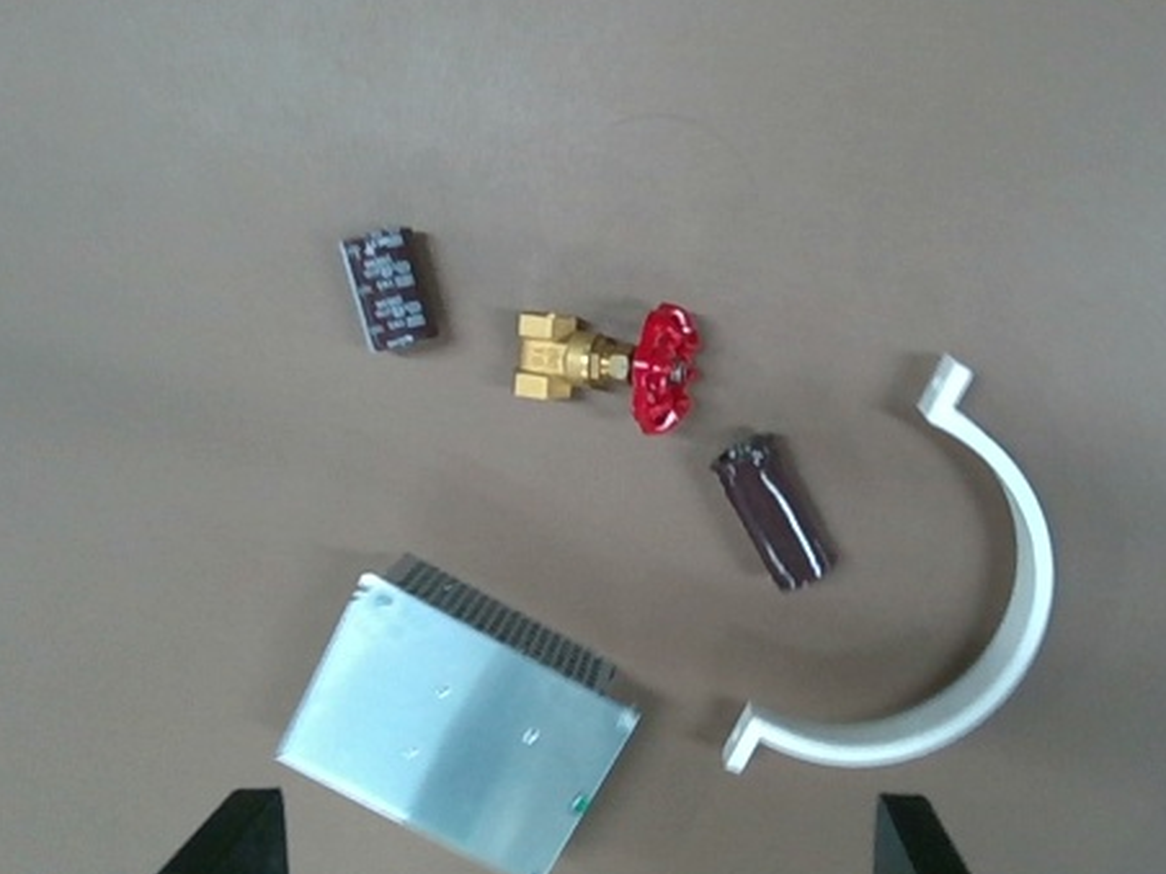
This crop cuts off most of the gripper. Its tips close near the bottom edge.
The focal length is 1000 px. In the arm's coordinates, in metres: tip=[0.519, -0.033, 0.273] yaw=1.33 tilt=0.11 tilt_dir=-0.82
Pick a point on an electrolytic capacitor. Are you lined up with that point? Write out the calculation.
Electrolytic capacitor: pixel (770, 511)
Going straight down, the gripper lands at: (658, 496)
Error right in the image ≈ 0.047 m
Error up in the image ≈ -0.003 m
Image right, in the arm's axes = (cos(yaw), sin(yaw)) = (cos(1.33), sin(1.33)) = (0.238, 0.971)
Image up, in the arm's axes = (-sin(yaw), cos(yaw)) = (-0.971, 0.238)
Move = error right × image right + error up × image up = 0.047 × (0.238, 0.971) + (-0.003) × (-0.971, 0.238) = (0.014, 0.045) m
New position = tip + move = (0.519, -0.033) + (0.014, 0.045) = (0.533, 0.012) m
Length of the move = √(0.014² + 0.045²) = 0.047 m
Lined up (within 0.02 m)? 0.047 ≥ 0.02, so no
